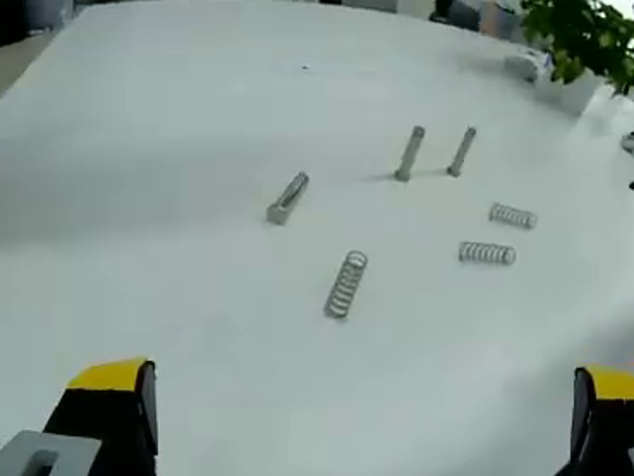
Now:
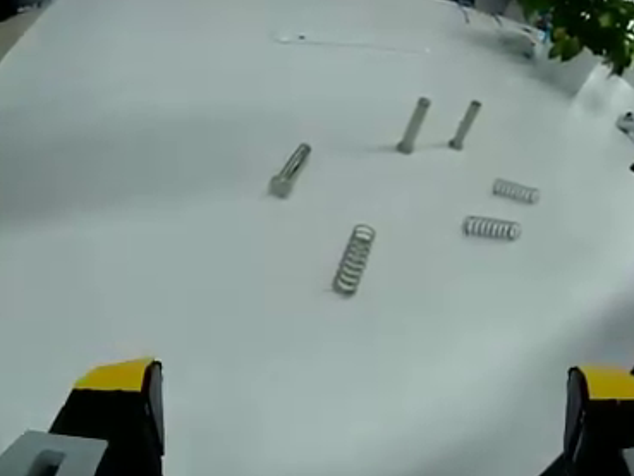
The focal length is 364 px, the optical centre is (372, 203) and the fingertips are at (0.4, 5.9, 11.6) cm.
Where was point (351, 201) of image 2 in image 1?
[347, 229]
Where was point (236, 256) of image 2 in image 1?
[232, 281]
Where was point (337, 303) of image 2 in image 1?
[331, 327]
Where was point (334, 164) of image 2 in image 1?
[331, 192]
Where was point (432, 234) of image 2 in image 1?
[427, 260]
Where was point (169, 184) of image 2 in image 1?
[170, 210]
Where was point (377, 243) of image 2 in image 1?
[368, 268]
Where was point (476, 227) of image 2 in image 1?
[471, 252]
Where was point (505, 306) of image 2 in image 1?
[499, 329]
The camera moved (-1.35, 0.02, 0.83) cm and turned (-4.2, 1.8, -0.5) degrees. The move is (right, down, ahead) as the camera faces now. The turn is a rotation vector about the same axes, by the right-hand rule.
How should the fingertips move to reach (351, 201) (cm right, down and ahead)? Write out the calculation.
In image 1: (347, 229)
Lens distortion: small
Corrected for the turn = (347, 229) rotated by (4.2, -1.8, 0.5) degrees = (335, 202)
Shift in x = 335 - 351 = -16 px
Pixels from centre = 335 - 372 = -37 px
Depth = (focal length * move right - pixels from centre * move ahead) / shift = (364 * (-1.35) - (-37) * 0.83) / (-16) = (-491.4 - (-30.71)) / (-16) = -460.69 / (-16) = 28.8 cm
Right of the camera = (x - centre x) * depth / focal length = (351 - 372) * 28.8 / 364 = -1.7 cm
Down from the camera = (y - centre y) * depth / focal length = (201 - 203) * 28.8 / 364 = -0.2 cm
Offset = (right, down, depth) - fingertips = (-1.7, -0.2, 28.8) - (0.4, 5.9, 11.6) = (-2.1, -6.1, 17.2) cm
Between the fingers? no
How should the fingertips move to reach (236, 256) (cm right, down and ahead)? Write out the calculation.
In image 1: (232, 281)
Lens distortion: too large to triangulate
Depth ~ 22.2 cm
Right of the camera ~ -8.8 cm
Down from the camera ~ 3.4 cm
Offset = (right, down, depth) - fingertips = (-8.8, 3.4, 22.2) - (0.4, 5.9, 11.6) = (-9.2, -2.5, 10.6) cm
Between the fingers? no
